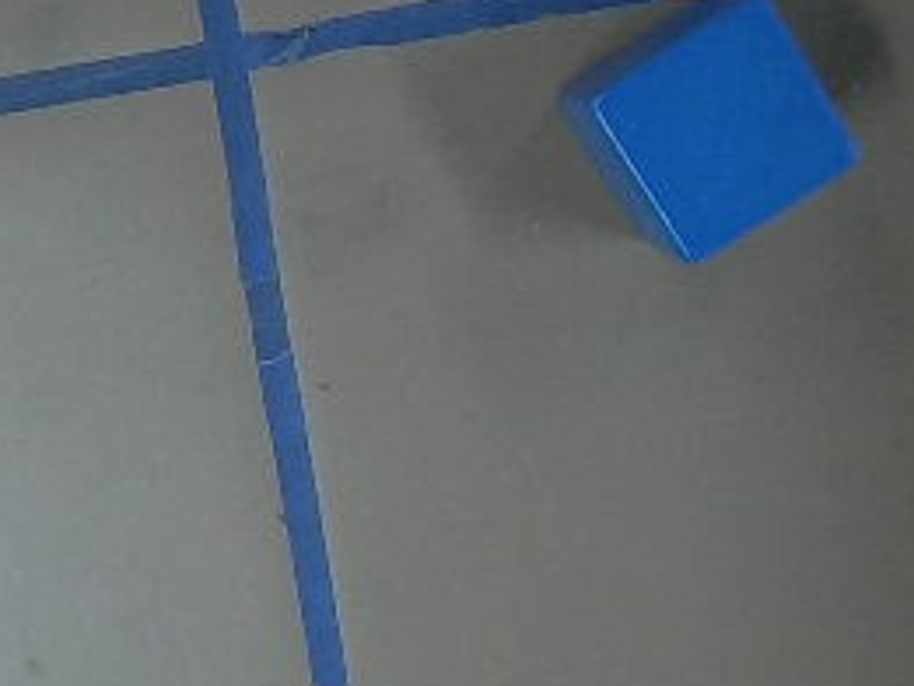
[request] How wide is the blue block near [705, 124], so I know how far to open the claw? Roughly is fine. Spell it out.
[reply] fifty-three millimetres
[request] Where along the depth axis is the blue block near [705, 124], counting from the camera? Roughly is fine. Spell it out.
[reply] three hundred ninety-one millimetres
